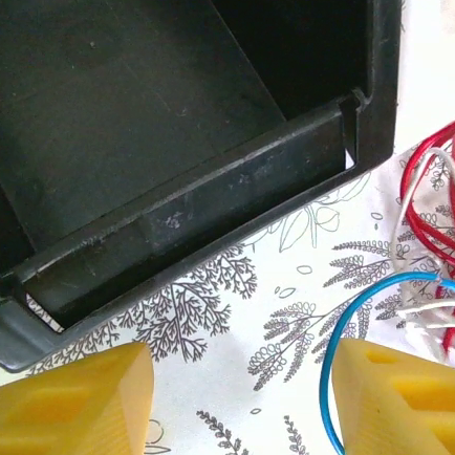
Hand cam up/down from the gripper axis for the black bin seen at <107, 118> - up
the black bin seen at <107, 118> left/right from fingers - left 4.6 cm
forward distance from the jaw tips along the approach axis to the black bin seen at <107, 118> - 7.2 cm
